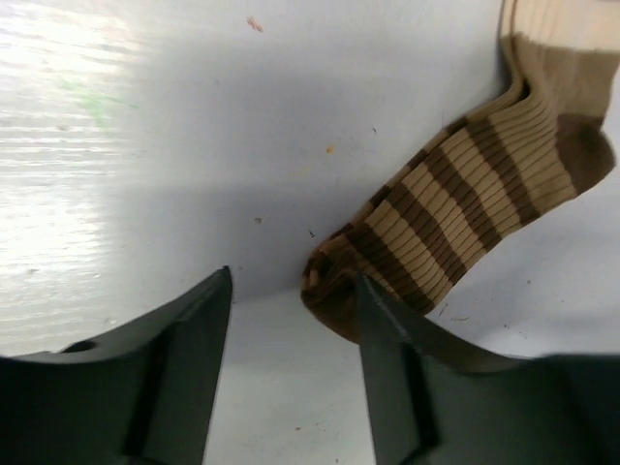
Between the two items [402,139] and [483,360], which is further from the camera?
[402,139]

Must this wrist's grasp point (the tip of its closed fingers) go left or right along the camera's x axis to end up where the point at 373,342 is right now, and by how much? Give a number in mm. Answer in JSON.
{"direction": "right", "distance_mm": 26}

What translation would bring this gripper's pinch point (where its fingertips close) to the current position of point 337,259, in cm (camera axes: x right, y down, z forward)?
(1.9, -0.7, 2.5)

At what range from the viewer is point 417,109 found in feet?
0.56

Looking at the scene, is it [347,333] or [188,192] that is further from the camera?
[347,333]

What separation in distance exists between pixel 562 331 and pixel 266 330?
0.692 feet

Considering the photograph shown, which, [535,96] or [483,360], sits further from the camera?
[535,96]

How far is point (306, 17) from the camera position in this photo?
0.14 meters

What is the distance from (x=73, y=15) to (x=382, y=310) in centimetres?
13.4

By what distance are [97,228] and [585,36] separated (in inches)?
9.45

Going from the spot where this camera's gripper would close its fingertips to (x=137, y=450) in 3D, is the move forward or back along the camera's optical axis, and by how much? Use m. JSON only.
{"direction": "back", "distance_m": 0.073}

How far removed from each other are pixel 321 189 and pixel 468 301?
4.66 inches

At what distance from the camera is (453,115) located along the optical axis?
176 mm

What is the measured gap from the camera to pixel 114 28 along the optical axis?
4.93 inches

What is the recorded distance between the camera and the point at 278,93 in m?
0.15

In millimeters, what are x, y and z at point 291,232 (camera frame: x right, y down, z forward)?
(-8, -1, 171)

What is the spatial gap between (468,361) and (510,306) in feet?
0.64

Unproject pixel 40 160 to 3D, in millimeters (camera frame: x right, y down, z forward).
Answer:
(-94, -26, 131)

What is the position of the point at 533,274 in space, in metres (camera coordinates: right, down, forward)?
(0.138, 0.024, 0.230)

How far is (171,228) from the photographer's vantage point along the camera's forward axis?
0.503 feet

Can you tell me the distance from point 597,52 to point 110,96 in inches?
8.91

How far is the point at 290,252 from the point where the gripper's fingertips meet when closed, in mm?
27

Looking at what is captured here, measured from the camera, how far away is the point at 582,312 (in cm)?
25.9

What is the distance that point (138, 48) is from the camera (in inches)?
5.08

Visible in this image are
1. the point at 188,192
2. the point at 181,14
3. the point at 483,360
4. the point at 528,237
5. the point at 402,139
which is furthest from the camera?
the point at 528,237

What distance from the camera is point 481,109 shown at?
175mm

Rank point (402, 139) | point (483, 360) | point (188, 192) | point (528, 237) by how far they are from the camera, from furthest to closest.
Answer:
point (528, 237) > point (402, 139) > point (188, 192) > point (483, 360)
